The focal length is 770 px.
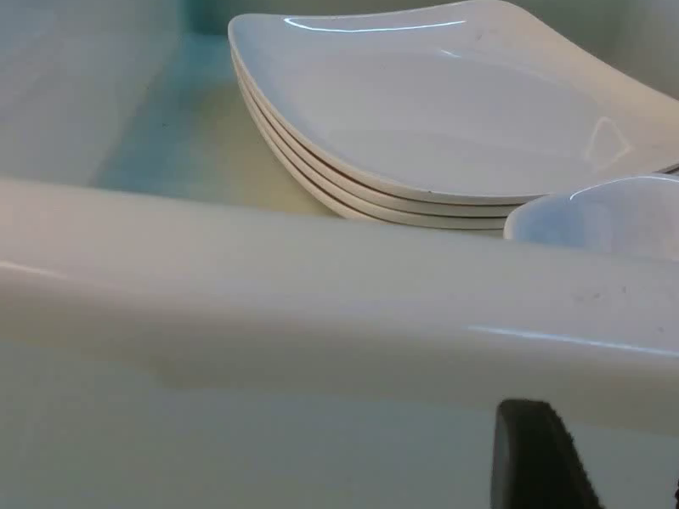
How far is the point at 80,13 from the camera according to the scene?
1.271ft

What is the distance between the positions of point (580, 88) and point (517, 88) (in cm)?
3.8

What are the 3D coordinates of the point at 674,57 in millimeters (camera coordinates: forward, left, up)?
(461, -200, 118)

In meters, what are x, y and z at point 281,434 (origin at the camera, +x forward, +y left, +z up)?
(0.163, 0.012, -0.038)

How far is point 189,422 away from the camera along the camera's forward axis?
6.51 inches

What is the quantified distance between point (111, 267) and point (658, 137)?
1.167 feet

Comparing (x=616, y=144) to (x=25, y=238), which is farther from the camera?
(x=616, y=144)

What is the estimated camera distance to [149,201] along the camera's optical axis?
0.484 feet

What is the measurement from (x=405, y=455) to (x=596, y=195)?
173 mm

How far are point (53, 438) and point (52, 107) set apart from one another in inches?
8.93

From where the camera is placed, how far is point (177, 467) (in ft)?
0.59

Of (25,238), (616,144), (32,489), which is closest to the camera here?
(25,238)

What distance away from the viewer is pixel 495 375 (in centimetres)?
13.7

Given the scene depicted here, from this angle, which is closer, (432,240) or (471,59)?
(432,240)

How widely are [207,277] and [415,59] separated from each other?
15.02 inches

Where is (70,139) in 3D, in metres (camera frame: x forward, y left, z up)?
(0.388, 0.135, 0.058)

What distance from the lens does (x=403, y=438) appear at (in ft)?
0.54

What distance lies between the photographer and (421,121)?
41.5 centimetres

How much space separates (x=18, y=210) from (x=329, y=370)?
63 millimetres

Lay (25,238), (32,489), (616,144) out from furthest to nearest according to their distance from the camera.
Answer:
(616,144) > (32,489) > (25,238)

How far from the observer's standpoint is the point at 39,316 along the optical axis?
13.3 centimetres

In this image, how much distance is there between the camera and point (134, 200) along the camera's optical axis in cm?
14.6
